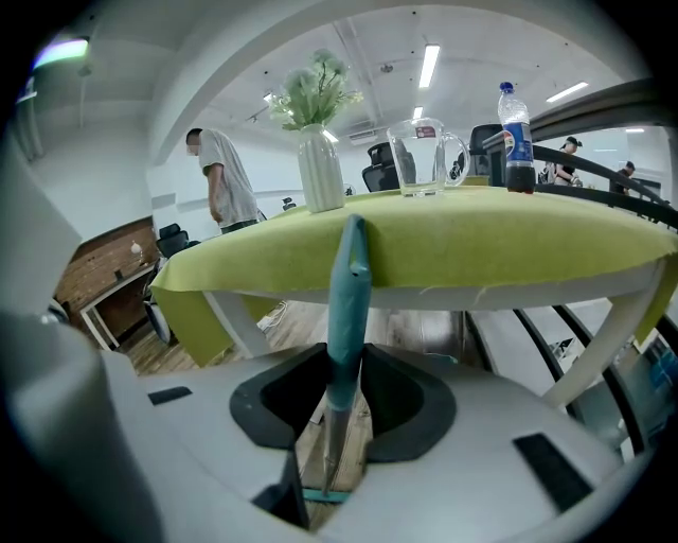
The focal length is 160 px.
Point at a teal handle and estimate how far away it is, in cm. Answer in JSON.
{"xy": [352, 276], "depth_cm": 7.9}
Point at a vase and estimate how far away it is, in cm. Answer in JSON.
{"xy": [319, 162], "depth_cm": 19.1}
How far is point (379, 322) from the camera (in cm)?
101.2
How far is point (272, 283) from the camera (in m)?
0.104
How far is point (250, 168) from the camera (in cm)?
315.2
